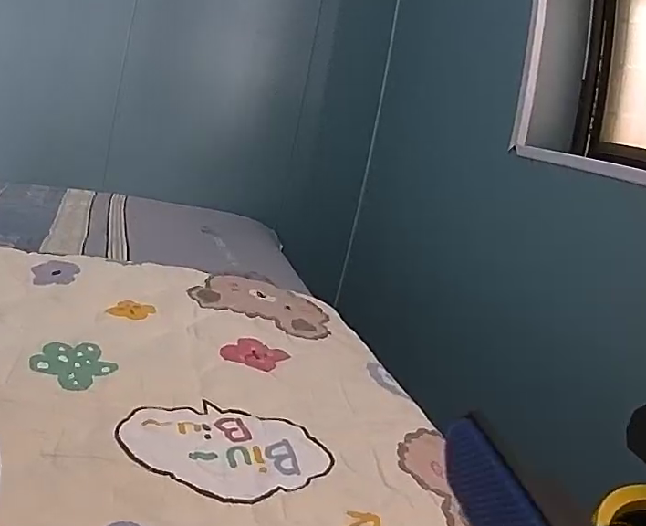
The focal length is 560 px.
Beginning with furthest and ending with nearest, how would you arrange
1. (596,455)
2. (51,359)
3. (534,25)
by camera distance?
(534,25) > (596,455) > (51,359)

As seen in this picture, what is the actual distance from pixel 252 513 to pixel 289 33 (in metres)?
1.630

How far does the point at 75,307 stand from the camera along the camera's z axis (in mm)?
682

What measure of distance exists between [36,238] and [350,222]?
3.713 ft

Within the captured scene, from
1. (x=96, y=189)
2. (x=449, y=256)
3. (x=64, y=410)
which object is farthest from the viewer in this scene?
(x=96, y=189)

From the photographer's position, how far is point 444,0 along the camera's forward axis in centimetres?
150.6

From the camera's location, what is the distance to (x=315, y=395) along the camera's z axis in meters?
0.623

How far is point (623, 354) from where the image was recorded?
79.6 cm

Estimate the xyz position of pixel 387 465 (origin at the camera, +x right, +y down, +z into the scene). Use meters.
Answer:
(0.067, 0.192, 0.514)

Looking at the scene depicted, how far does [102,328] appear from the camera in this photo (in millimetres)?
649

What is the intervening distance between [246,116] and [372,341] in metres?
0.820

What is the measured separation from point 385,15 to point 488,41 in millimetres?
635

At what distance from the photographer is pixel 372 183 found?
1884mm

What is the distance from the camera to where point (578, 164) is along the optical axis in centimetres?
95.6

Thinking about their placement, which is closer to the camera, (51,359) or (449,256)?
(51,359)

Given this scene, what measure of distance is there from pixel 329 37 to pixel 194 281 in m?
1.226

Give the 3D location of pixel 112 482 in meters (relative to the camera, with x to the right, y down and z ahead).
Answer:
(-0.166, 0.180, 0.408)

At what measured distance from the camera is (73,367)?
21.58 inches

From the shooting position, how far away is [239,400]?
58.0 cm

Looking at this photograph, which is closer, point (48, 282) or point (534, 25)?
point (48, 282)

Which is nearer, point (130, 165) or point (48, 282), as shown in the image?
point (48, 282)

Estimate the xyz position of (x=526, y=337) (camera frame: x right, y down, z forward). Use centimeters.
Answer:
(40.2, 14.1, 103.9)

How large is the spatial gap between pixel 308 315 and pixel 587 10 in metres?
0.973
